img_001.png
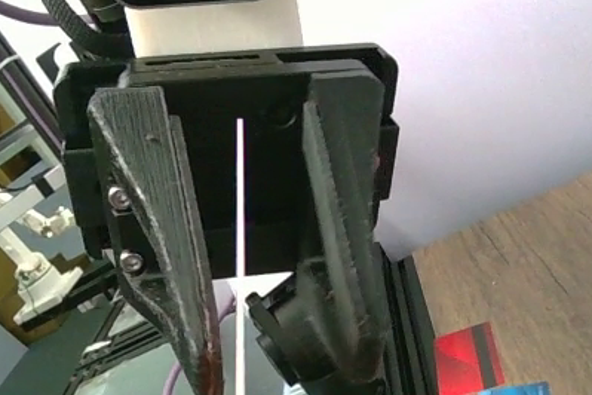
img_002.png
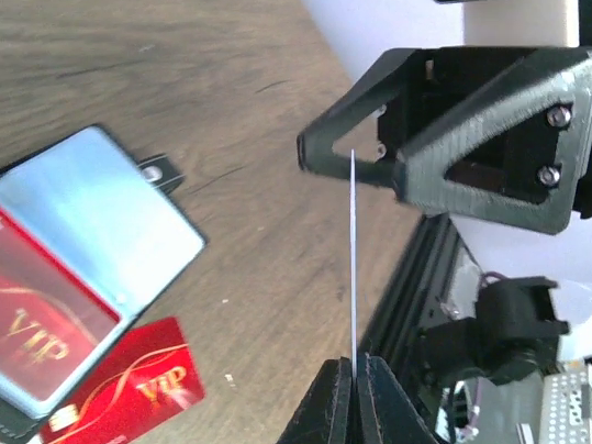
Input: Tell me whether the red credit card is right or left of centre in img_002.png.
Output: left
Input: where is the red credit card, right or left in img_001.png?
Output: right
